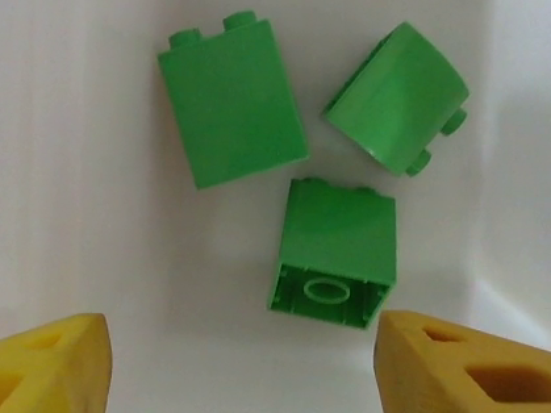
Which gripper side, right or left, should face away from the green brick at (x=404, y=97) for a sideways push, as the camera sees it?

Left

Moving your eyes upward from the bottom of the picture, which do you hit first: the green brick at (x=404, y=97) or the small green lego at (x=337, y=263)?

The small green lego

